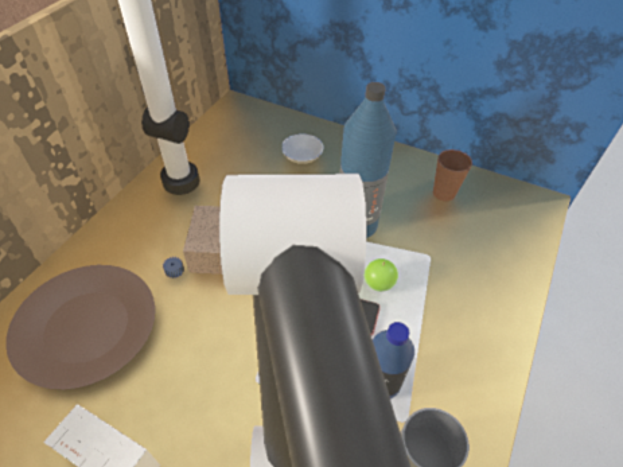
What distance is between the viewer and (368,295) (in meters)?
0.86

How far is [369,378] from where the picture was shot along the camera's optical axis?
0.28 metres

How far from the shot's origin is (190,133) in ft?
3.82

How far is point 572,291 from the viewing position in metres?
1.82

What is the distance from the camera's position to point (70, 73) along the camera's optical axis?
32.27 inches

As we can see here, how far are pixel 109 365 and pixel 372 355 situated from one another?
1.961 feet

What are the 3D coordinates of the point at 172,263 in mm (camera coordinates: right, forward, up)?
(-260, 877, -57)

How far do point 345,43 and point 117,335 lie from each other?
0.76 m

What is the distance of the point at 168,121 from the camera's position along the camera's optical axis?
0.90 metres

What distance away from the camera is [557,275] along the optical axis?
1867mm

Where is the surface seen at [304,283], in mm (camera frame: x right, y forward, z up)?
(-4, 299, -32)

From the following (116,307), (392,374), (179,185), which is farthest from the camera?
(179,185)

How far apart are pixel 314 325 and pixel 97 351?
2.035 feet

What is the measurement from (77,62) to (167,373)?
554 millimetres

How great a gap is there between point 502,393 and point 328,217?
0.58m

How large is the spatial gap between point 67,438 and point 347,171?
0.59 meters

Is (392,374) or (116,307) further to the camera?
(116,307)

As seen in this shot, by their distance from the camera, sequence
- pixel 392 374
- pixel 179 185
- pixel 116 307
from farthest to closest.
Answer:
1. pixel 179 185
2. pixel 116 307
3. pixel 392 374

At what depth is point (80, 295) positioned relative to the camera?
33.19 inches

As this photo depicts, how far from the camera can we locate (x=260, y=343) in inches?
15.34

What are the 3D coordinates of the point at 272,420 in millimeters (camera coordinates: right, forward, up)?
(-37, 431, -176)

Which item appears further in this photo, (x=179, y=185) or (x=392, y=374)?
(x=179, y=185)
